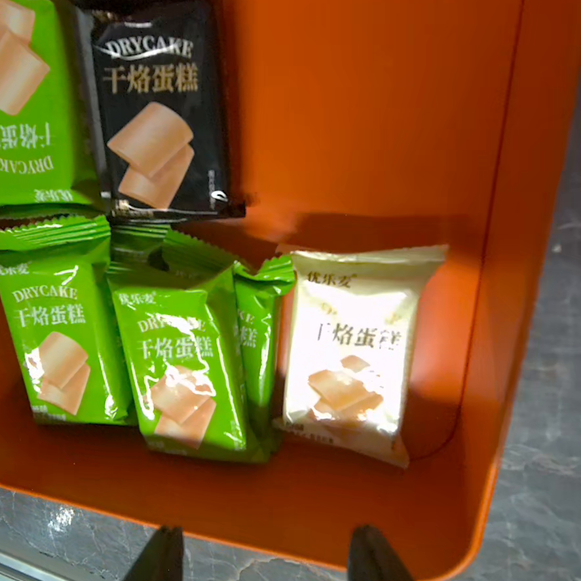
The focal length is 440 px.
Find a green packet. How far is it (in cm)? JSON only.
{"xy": [52, 256], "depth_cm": 16.6}
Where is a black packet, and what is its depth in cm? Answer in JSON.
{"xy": [147, 32], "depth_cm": 13.9}
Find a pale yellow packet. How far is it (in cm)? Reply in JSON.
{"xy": [357, 294], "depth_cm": 15.3}
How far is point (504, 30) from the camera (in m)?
0.132
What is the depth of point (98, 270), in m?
0.165
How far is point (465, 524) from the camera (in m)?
0.132
